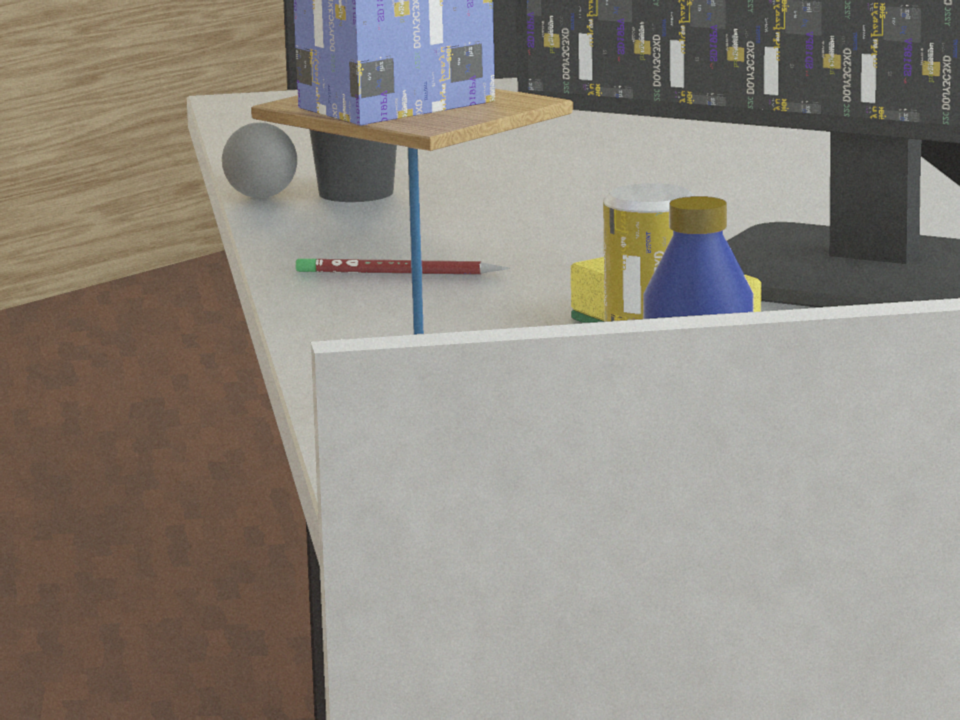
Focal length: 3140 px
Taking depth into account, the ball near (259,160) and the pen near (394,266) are 0.23m apart.
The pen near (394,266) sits 2.13m from the camera.
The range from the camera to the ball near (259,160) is 2.32m.
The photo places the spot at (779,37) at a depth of 2.08m.
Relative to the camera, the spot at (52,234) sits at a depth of 5.16m.
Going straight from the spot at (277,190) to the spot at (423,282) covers 0.26m.
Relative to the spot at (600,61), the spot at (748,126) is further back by 0.41m.
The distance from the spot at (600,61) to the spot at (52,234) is 3.12m.
